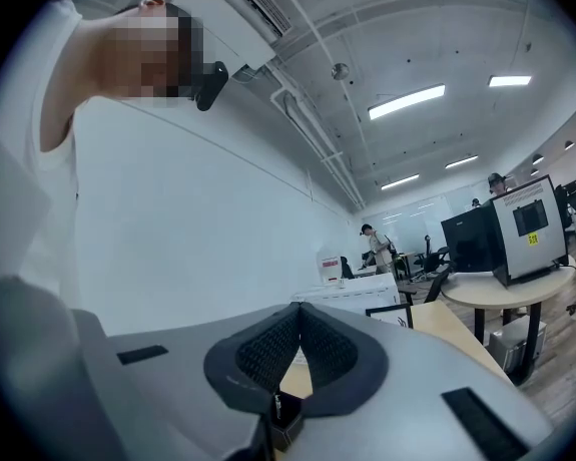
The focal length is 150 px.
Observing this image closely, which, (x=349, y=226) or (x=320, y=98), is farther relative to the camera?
(x=349, y=226)

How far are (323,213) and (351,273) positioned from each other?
1.195 m

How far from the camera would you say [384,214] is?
15.631 ft

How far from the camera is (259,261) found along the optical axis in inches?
46.49

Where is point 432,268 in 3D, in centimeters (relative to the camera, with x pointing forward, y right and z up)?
(80.9, 103.7, -28.1)

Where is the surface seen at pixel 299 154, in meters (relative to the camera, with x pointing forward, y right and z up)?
(2.474, 0.181, 1.328)

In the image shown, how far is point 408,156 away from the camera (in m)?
3.651

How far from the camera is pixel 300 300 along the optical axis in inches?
25.30

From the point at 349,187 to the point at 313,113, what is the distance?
2.378 meters

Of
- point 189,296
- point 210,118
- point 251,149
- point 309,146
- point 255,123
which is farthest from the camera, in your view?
point 309,146

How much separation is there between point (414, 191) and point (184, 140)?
236.65 inches

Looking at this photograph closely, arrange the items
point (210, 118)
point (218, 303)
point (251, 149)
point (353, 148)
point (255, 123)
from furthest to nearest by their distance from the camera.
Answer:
point (353, 148) → point (255, 123) → point (251, 149) → point (210, 118) → point (218, 303)

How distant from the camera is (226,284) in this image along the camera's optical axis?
891mm

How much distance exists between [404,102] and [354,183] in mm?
2187

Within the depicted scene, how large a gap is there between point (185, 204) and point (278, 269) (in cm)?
89.4

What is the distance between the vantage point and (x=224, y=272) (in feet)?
2.966

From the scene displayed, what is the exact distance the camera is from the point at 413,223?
4.160 metres

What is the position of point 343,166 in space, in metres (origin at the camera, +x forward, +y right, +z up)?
(2.612, 1.031, 1.208)

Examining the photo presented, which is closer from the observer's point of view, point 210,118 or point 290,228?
point 210,118

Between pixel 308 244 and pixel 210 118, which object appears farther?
pixel 308 244

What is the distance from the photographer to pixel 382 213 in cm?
481.5

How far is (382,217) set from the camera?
4808 mm

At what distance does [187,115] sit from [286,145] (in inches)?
62.02
